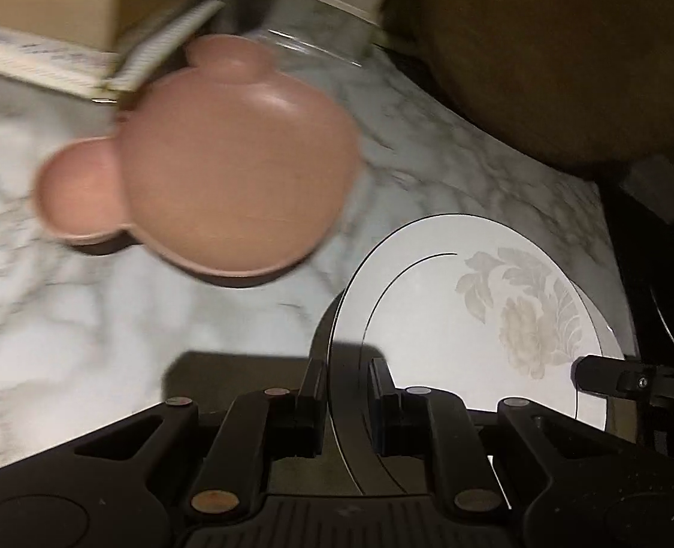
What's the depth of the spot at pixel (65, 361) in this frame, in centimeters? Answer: 19.8 centimeters
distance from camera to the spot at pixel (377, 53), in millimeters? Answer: 471 millimeters
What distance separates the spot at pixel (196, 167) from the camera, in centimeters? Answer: 28.8 centimeters
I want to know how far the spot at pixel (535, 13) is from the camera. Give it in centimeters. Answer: 33.6 centimeters
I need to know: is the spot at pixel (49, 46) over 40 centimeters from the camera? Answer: No
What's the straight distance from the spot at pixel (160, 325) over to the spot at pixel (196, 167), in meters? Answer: 0.116 meters
